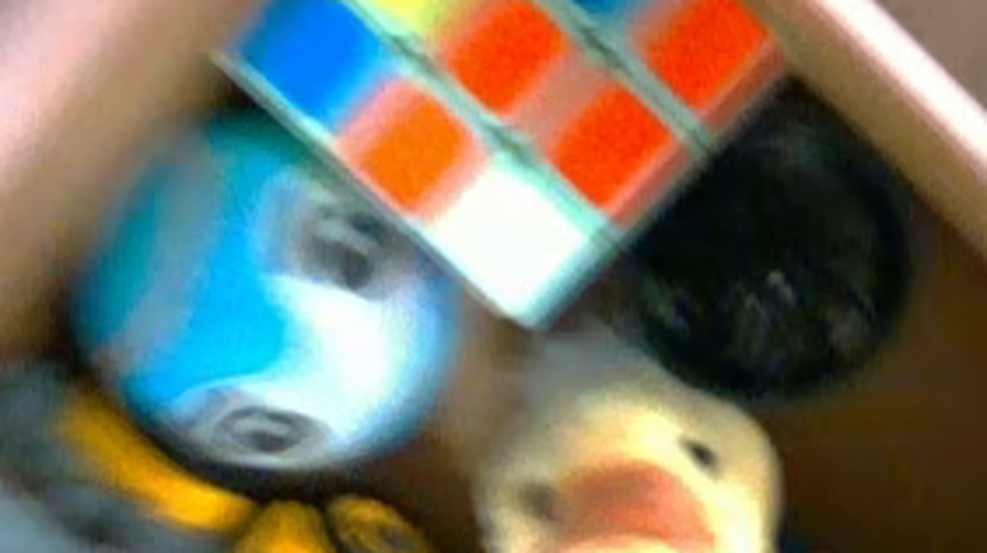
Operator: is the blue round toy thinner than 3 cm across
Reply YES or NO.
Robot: NO
